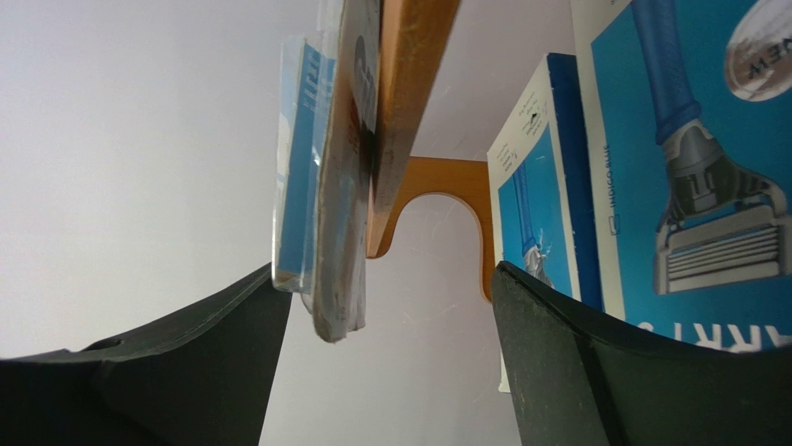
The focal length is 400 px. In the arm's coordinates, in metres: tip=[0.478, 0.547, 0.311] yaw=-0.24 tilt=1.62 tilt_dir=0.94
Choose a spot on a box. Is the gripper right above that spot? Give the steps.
Box: at (685, 61)
Going straight down, the gripper lands at: (628, 290)
Error right in the picture: about 0.082 m
Error up in the picture: about 0.020 m
Picture right, in the arm's axes = (cos(yaw), sin(yaw)) = (cos(-0.24), sin(-0.24)) = (0.971, -0.238)
Picture up, in the arm's axes = (-sin(yaw), cos(yaw)) = (0.238, 0.971)
Move = error right * picture right + error up * picture up = 0.082 * (0.971, -0.238) + 0.020 * (0.238, 0.971) = (0.084, 0.000) m
Goal = tip + move = (0.478, 0.547) + (0.084, 0.000) = (0.562, 0.547) m
Distance to move = sqrt(0.084^2 + 0.000^2) = 0.084 m
Lined up (within 0.02 m)? 0.084 >= 0.02, so no
